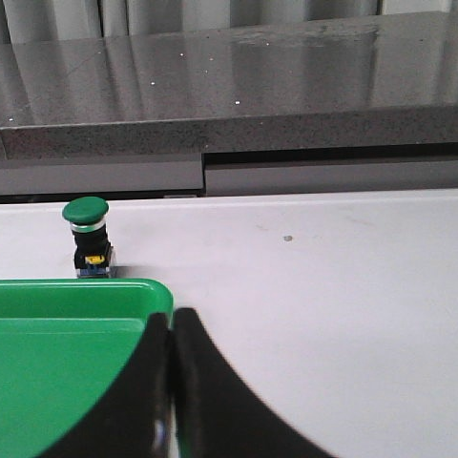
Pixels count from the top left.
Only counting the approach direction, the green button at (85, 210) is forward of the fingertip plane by 26.6 cm.
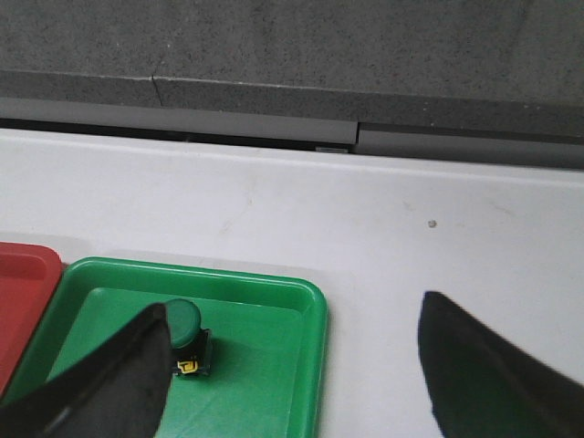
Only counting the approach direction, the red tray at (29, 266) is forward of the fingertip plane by 29.1 cm.
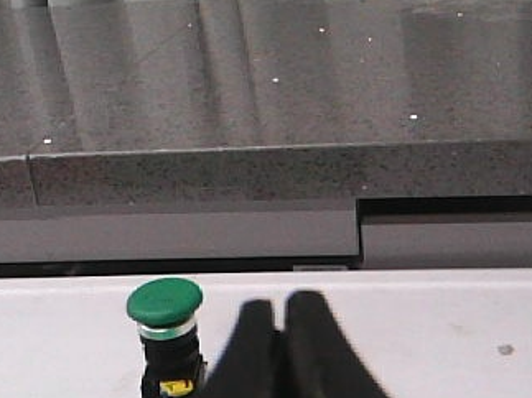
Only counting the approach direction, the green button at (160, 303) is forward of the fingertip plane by 25.0 cm.
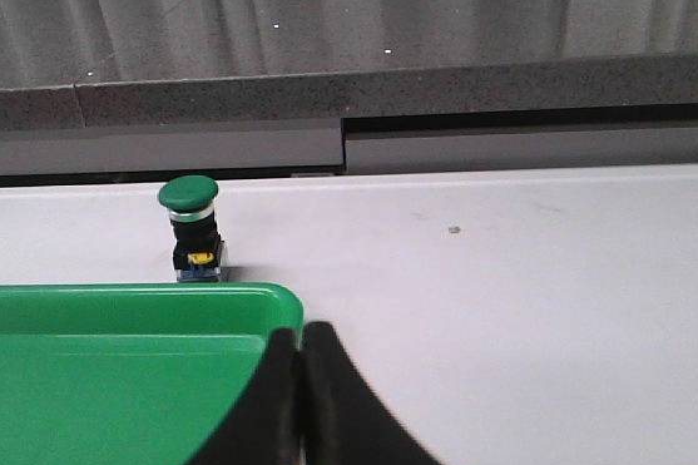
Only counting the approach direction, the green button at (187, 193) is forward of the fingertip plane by 26.7 cm.
